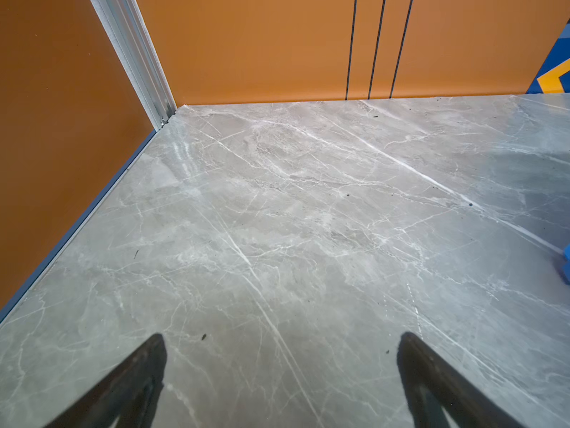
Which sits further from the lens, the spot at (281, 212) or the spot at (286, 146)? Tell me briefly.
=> The spot at (286, 146) is further away.
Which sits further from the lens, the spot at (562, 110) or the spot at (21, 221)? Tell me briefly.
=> The spot at (562, 110) is further away.
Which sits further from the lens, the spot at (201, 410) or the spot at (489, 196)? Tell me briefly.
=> The spot at (489, 196) is further away.
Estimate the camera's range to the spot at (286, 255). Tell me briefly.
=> Approximately 20.9 centimetres.
